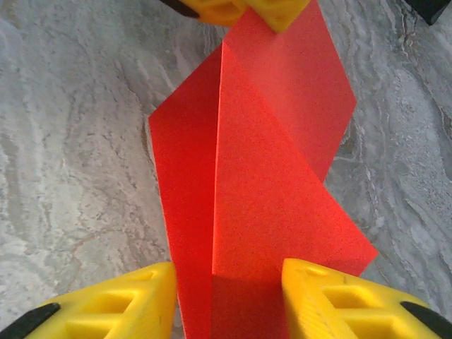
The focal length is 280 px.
<question>Does the ray from the fingers go within 20 millimeters of the slim red paper plane at pixel (247, 135)? Yes or no?</question>
<answer>no</answer>
<question>Depth reading at the slim red paper plane at pixel (247, 135)?</question>
<answer>99 millimeters, roughly.</answer>
